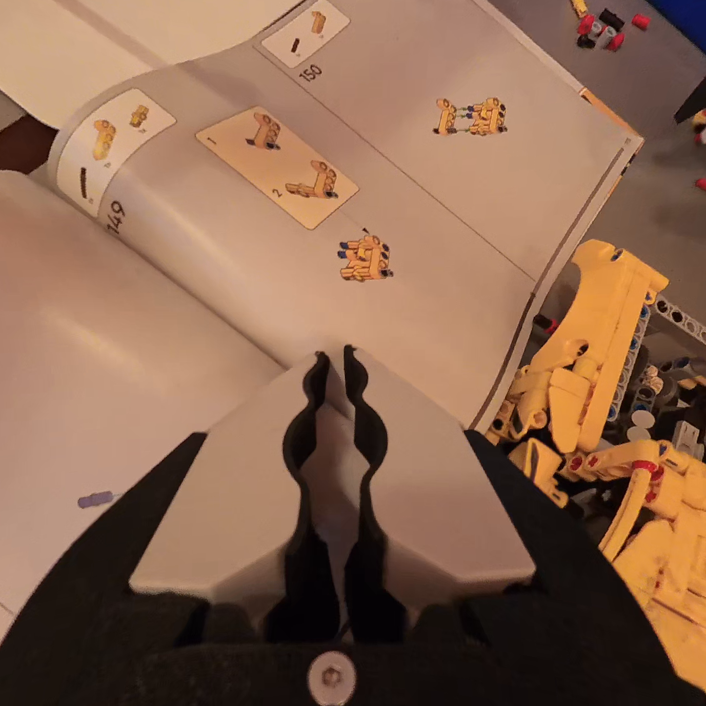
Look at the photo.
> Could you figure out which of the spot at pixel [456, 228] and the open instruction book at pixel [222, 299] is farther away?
the spot at pixel [456, 228]
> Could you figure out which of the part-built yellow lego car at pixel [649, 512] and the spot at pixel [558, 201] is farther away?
the spot at pixel [558, 201]
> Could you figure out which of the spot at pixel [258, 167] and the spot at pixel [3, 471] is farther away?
the spot at pixel [258, 167]
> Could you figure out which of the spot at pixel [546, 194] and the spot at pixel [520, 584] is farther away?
the spot at pixel [546, 194]
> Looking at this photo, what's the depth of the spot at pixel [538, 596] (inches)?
2.4 in
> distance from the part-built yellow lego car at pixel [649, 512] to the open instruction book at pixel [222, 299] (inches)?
6.3 in
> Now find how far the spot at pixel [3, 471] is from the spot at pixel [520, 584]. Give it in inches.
5.9 in
